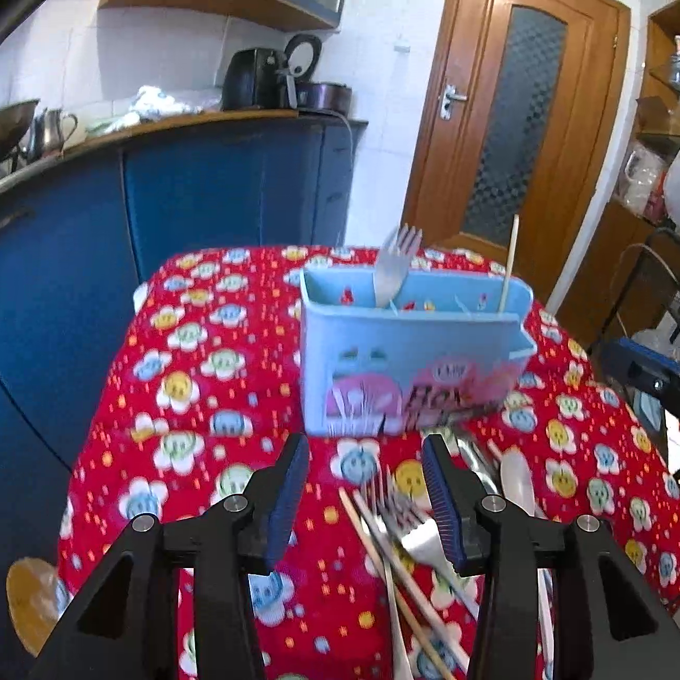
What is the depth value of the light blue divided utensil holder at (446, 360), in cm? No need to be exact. Around 21 centimeters.
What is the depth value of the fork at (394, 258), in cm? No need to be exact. Around 22 centimeters.
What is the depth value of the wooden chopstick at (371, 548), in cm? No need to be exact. Around 18 centimeters.
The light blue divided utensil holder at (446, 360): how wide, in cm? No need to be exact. Around 12 centimeters.
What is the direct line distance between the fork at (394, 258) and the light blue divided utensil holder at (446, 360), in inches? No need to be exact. Around 3 inches.
